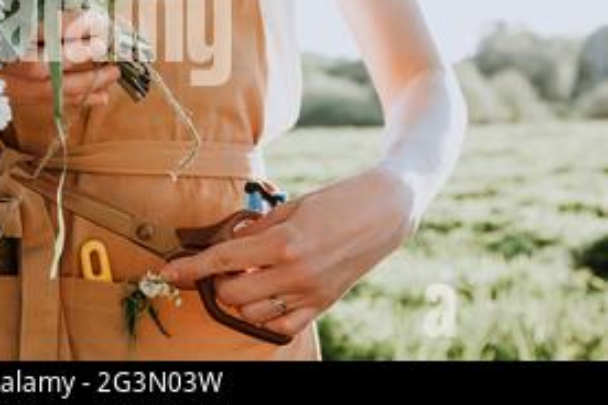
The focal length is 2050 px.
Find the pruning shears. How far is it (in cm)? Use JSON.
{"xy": [168, 238], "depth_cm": 169.5}
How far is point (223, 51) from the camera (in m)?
1.758
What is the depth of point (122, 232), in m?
1.694
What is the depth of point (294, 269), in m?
1.637
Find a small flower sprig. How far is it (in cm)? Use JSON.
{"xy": [146, 302], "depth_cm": 169.0}
